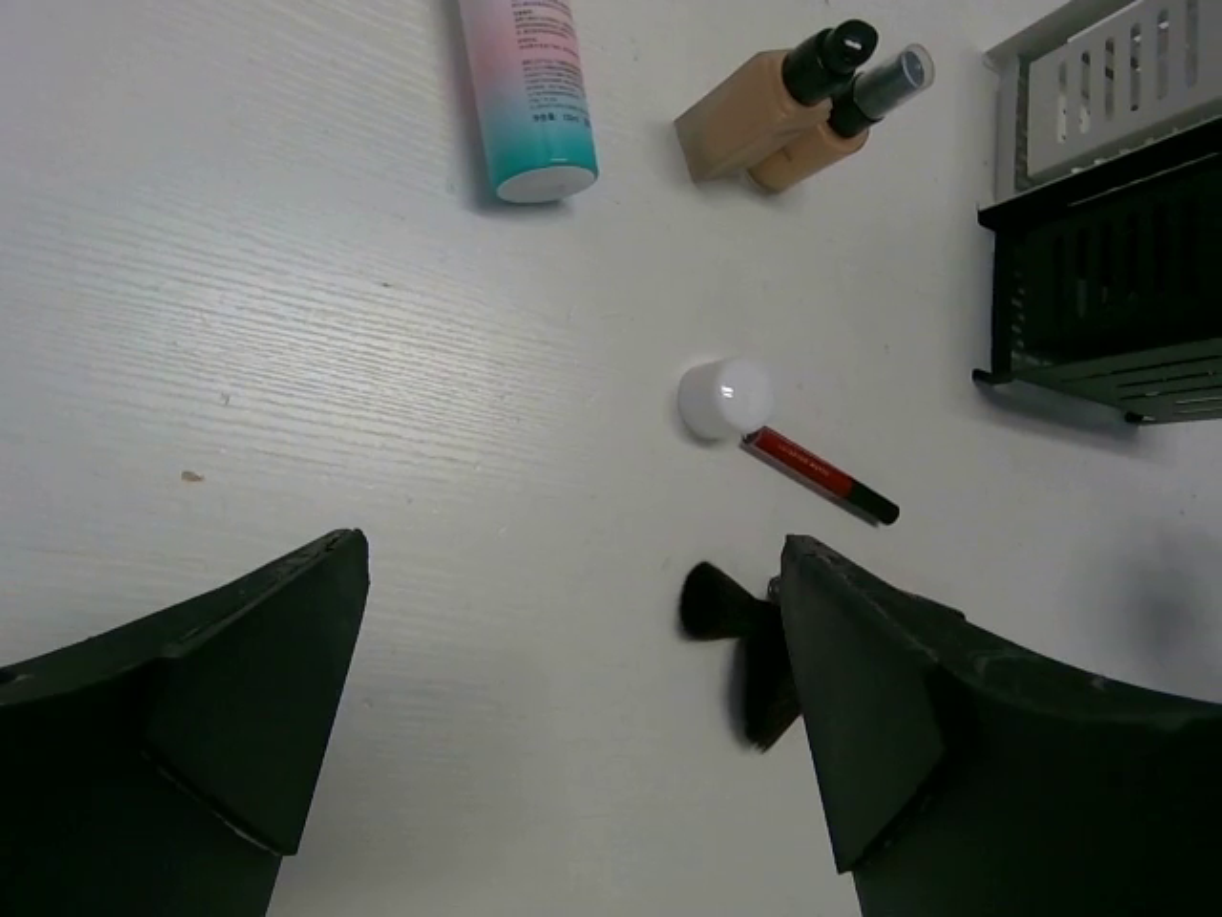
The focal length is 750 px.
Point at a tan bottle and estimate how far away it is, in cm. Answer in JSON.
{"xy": [774, 96], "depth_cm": 30.8}
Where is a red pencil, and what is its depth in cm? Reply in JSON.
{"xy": [766, 444], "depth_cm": 36.8}
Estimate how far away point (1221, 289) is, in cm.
34.8
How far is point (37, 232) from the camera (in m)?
0.245
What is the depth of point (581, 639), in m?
0.327
